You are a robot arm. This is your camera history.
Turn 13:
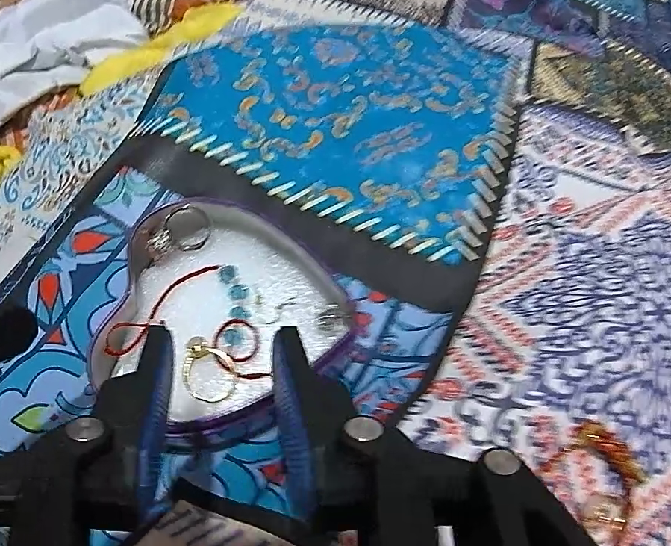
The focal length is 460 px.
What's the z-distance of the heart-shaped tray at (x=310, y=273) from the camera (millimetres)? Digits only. 184
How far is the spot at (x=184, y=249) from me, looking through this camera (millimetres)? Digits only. 193
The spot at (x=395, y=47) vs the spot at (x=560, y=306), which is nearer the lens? spot at (x=560, y=306)
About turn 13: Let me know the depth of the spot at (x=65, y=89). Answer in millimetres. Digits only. 530
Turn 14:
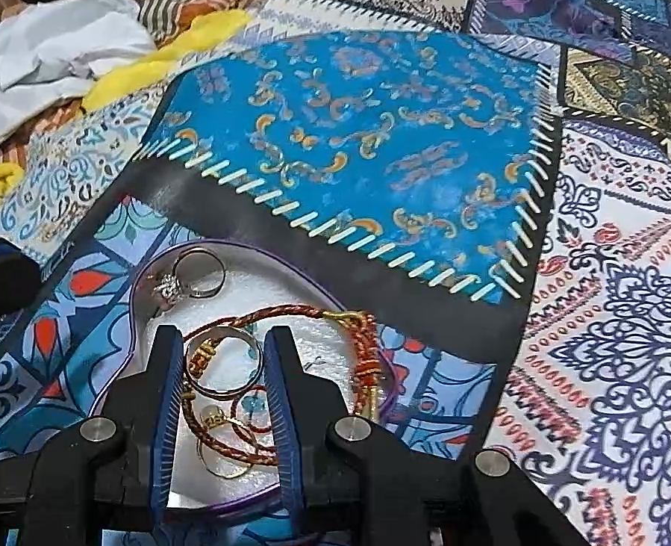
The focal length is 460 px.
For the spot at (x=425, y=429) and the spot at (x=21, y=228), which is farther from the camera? spot at (x=21, y=228)
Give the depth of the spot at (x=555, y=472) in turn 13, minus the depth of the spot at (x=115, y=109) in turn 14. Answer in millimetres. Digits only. -124
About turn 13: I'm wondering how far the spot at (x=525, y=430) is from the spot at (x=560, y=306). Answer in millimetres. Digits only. 57
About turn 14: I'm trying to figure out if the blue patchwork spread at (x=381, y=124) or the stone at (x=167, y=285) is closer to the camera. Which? stone
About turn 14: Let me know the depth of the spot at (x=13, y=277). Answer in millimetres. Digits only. 116
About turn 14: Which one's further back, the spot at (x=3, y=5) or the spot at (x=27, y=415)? spot at (x=3, y=5)
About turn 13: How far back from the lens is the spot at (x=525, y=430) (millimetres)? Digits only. 141
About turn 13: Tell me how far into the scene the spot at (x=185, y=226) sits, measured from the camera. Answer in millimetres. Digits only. 195
